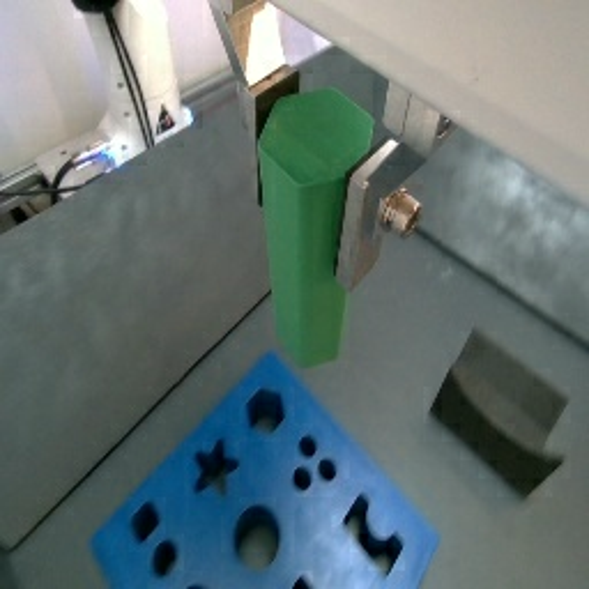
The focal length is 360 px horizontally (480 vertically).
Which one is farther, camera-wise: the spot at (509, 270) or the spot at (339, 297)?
the spot at (509, 270)
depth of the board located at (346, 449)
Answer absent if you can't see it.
37.4 cm
